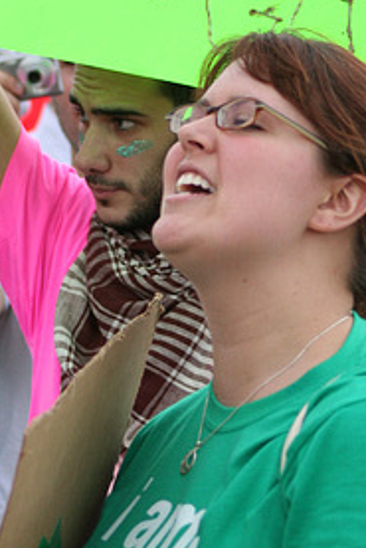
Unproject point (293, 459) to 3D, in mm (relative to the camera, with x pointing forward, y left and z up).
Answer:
(2932, -103, -173)

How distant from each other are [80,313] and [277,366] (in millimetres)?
1195

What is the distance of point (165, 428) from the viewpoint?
3.56 meters

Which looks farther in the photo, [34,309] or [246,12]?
[34,309]

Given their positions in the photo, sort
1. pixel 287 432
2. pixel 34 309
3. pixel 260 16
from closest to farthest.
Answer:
pixel 287 432
pixel 260 16
pixel 34 309

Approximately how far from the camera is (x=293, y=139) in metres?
3.23

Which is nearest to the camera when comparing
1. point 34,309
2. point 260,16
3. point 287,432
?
point 287,432

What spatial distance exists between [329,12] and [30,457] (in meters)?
1.28

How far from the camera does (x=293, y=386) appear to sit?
124 inches

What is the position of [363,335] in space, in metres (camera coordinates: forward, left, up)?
(3.18, -0.18, -0.06)

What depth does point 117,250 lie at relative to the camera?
437 cm

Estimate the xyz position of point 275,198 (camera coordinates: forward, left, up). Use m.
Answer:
(3.19, -0.09, 0.08)

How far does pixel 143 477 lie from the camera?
11.2ft

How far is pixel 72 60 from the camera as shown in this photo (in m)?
3.90

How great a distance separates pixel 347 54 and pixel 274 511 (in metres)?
0.63

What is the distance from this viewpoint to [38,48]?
3890 mm

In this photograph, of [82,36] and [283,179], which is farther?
[82,36]

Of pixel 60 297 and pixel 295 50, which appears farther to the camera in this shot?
pixel 60 297

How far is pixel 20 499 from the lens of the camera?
2754mm

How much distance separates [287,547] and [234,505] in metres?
0.18

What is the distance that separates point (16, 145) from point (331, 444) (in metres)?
1.86

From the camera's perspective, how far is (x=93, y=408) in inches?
128

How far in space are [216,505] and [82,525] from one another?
0.47 m
